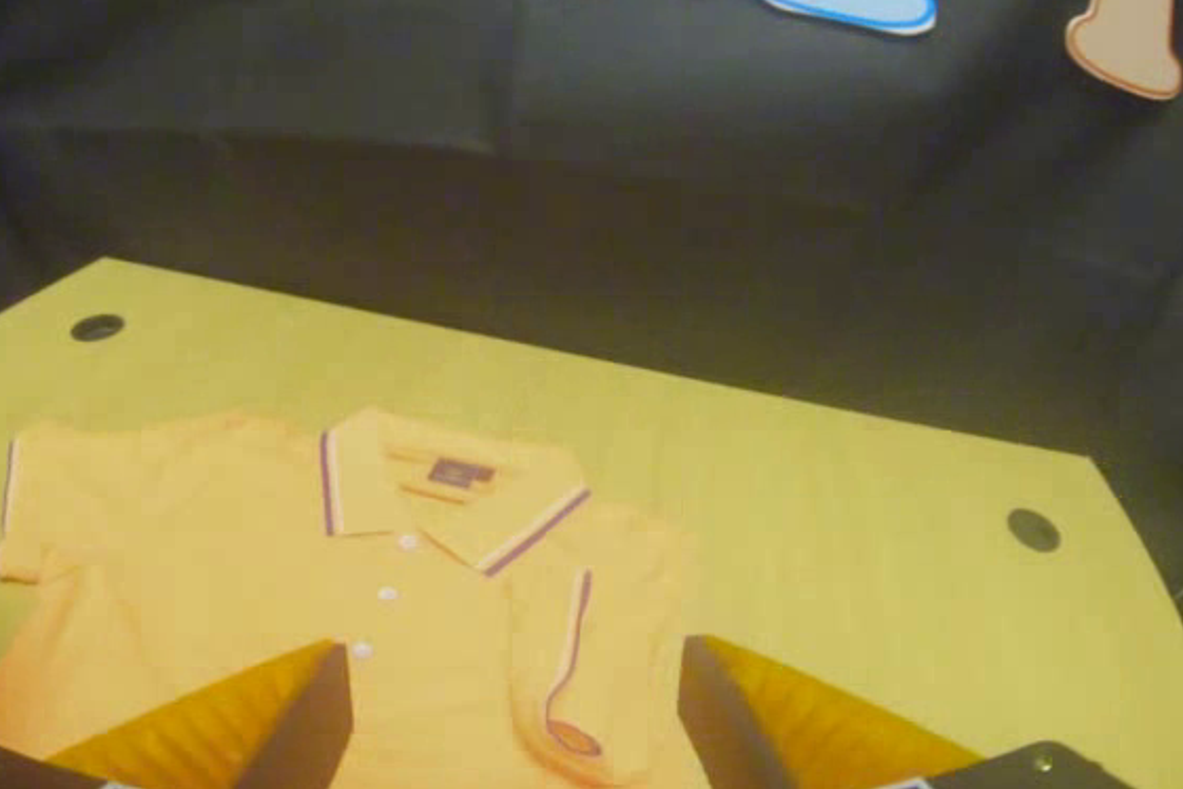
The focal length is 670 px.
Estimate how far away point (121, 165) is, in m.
0.641
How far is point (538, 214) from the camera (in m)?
0.560
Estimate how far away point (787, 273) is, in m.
0.529
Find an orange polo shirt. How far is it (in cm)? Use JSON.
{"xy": [226, 539], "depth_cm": 36.2}
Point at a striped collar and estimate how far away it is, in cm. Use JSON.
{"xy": [433, 479], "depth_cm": 42.5}
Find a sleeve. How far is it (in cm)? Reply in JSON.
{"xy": [602, 627], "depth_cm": 31.1}
